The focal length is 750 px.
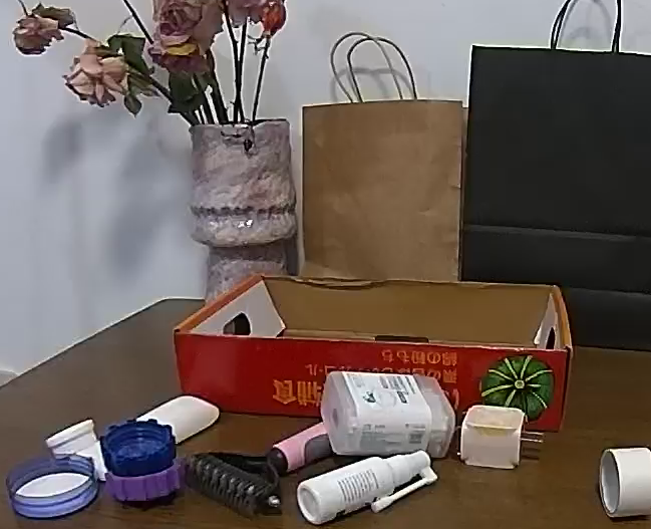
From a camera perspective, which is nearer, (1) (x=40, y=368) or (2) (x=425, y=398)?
(2) (x=425, y=398)

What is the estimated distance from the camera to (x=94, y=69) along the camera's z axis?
0.817 metres

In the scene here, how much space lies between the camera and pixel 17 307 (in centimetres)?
120.8

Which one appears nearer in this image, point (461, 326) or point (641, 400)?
point (641, 400)

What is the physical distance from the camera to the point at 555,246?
791mm

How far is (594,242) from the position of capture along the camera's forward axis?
77.4 cm

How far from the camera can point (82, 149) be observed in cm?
110.5

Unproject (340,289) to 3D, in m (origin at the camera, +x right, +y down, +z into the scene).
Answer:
(0.017, 0.028, 0.831)

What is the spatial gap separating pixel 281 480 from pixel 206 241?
0.456 meters

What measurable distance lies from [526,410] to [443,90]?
1.574 ft

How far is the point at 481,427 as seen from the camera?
0.515 meters

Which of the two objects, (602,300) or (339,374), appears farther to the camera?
(602,300)

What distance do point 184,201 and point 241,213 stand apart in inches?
7.80

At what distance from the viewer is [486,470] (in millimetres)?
514

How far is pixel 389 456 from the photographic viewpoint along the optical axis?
1.705 ft

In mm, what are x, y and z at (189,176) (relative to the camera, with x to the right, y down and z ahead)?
(-196, -128, 1054)

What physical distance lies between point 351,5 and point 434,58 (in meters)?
0.131
